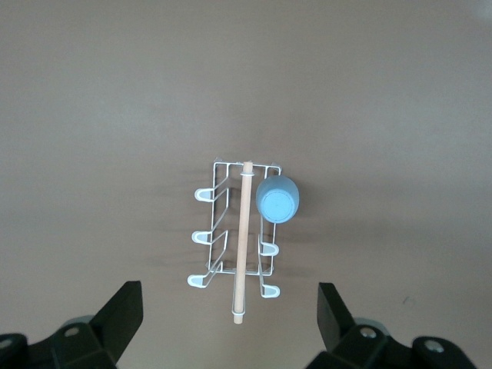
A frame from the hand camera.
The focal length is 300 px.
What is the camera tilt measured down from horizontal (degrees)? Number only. 83
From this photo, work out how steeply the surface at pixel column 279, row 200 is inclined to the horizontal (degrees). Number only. 6
